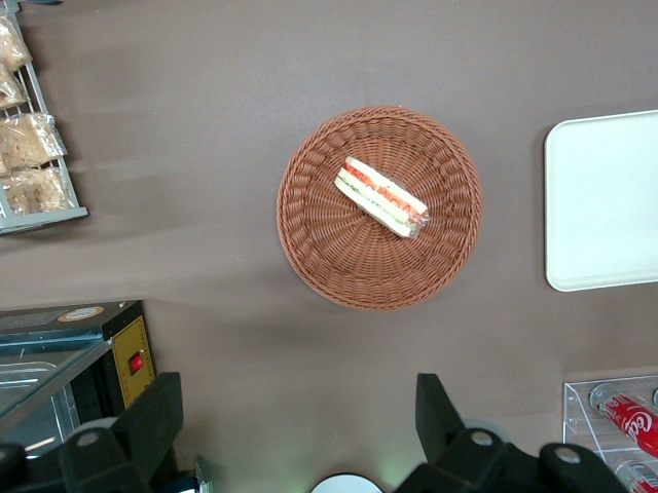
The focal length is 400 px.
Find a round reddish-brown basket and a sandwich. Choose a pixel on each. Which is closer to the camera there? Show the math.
Round reddish-brown basket: pixel (309, 258), depth ~ 60.6 cm
Sandwich: pixel (381, 198), depth ~ 52.4 cm
Comparison: 52.4 < 60.6
Closer to the camera: sandwich
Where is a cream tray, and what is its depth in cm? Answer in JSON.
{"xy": [608, 200], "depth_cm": 61.4}
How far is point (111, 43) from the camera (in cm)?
57.6
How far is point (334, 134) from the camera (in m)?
0.554
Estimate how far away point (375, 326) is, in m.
0.660
